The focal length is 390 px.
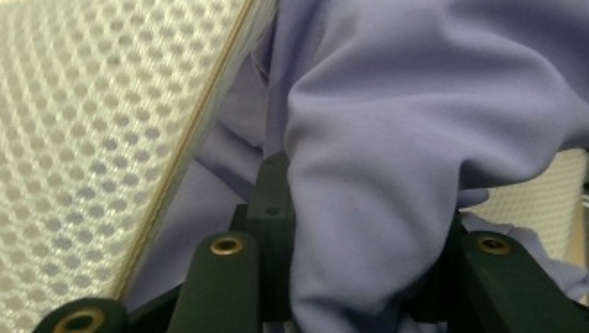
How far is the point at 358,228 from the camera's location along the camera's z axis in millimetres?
70

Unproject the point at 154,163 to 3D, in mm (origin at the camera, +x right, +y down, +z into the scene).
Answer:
(-38, -1, 106)

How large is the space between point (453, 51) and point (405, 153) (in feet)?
0.072

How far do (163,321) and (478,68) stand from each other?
73 mm

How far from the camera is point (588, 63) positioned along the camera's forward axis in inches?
2.90

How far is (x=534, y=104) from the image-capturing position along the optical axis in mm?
68

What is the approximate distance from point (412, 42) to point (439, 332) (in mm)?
58

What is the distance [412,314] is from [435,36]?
54mm

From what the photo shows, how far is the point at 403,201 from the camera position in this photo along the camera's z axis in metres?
0.068

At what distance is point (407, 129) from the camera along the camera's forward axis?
6.8cm

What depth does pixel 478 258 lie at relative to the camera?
6.7 centimetres

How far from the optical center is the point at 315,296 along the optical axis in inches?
2.77

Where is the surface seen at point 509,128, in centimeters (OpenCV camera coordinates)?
(3.8, -0.7, 6.8)

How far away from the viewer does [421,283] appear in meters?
0.075

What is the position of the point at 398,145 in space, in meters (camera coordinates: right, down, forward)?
(0.018, -0.004, 0.068)

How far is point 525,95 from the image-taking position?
69mm
